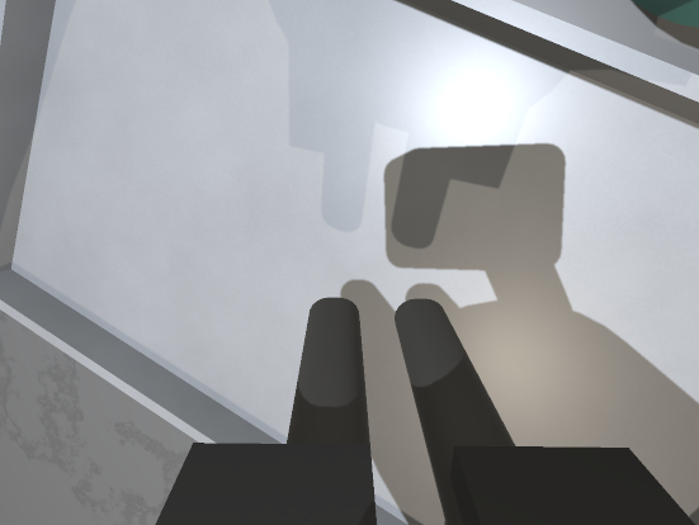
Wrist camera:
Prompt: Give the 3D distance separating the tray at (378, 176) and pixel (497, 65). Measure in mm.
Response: Roughly 48 mm

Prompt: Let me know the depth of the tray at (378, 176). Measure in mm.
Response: Roughly 133 mm

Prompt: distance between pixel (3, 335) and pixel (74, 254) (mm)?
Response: Roughly 79 mm

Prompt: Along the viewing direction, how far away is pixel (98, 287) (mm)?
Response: Roughly 180 mm

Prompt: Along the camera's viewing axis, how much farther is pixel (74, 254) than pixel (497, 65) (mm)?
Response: Roughly 64 mm

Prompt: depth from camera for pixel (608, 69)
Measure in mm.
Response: Roughly 97 mm

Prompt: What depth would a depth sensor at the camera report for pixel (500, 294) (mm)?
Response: Roughly 132 mm

